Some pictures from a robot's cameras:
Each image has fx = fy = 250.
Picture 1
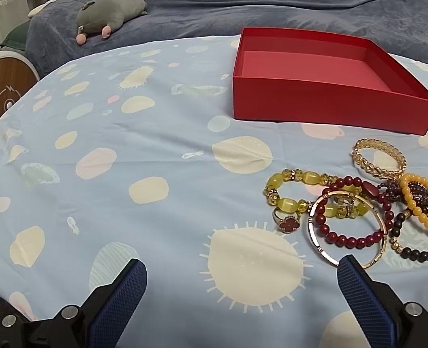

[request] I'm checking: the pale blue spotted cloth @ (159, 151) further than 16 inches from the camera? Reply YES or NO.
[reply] NO.
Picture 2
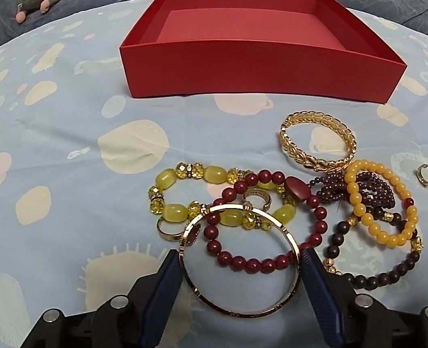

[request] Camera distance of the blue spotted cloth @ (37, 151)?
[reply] 6.8 inches or so.
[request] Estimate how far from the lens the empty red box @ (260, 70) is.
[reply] Depth: 7.0 inches.
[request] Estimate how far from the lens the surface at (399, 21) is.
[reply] Maybe 27.5 inches.
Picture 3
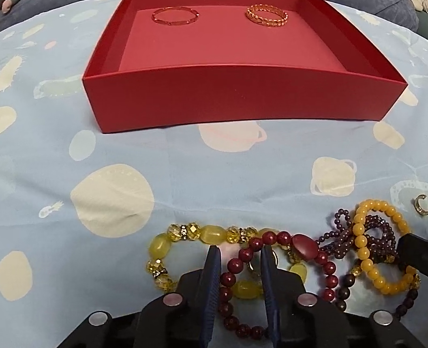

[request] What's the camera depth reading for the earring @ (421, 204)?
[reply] I'd say 5.9 inches.
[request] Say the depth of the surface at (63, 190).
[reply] That's 5.6 inches.
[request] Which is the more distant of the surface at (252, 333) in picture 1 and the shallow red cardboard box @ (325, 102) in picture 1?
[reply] The shallow red cardboard box @ (325, 102) in picture 1 is further.
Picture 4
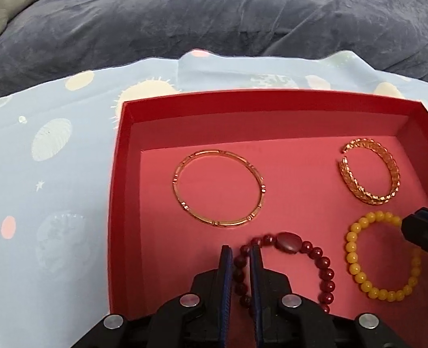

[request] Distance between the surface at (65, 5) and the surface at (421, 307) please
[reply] About 37.1 inches.
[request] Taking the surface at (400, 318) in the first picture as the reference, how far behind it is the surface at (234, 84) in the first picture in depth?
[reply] My estimate is 6.9 inches.
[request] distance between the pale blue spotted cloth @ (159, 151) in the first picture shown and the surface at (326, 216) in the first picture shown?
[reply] 6.3 inches
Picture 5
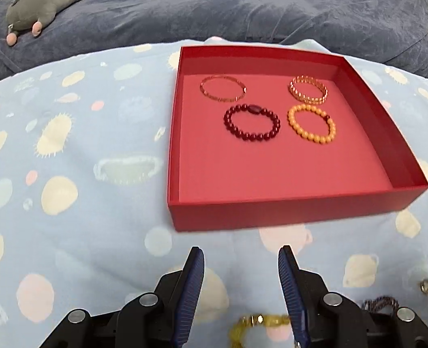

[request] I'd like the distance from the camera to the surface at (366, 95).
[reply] Looks like 10.6 inches.
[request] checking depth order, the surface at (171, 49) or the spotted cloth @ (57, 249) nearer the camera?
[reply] Looks like the spotted cloth @ (57, 249).
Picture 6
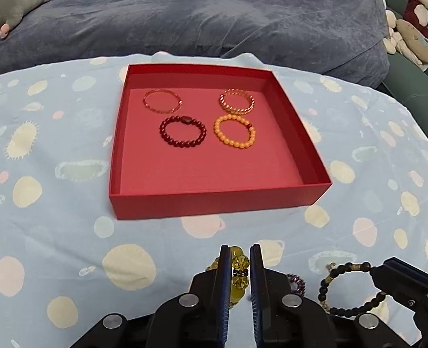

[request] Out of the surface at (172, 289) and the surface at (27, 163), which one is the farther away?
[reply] That would be the surface at (27, 163).
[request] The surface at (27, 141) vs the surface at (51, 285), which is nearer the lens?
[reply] I'd say the surface at (51, 285).
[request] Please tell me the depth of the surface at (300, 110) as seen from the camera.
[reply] Somewhere near 16.9 inches.
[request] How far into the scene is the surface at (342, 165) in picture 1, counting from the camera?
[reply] Estimated at 7.9 inches.
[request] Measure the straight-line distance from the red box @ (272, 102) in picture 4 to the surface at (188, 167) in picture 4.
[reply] Close to 2.8 inches.
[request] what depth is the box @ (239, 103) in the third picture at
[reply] I'd estimate 6.3 inches.
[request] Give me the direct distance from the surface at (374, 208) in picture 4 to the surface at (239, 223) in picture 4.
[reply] Estimated: 4.1 inches.
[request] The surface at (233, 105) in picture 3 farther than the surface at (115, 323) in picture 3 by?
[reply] 3.7 inches more distance.
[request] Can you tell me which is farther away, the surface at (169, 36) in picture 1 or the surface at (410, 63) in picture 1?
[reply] I think the surface at (169, 36) in picture 1.
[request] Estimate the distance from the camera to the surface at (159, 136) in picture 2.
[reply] About 6.8 inches from the camera.
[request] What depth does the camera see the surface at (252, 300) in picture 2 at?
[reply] About 4.4 inches from the camera.
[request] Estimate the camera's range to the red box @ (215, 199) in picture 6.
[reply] Roughly 9.7 inches from the viewpoint.
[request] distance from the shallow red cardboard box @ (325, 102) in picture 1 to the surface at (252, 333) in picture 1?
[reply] About 8.4 inches, straight-line.
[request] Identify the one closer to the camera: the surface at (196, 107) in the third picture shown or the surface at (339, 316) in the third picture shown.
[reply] The surface at (339, 316) in the third picture shown, it seems.
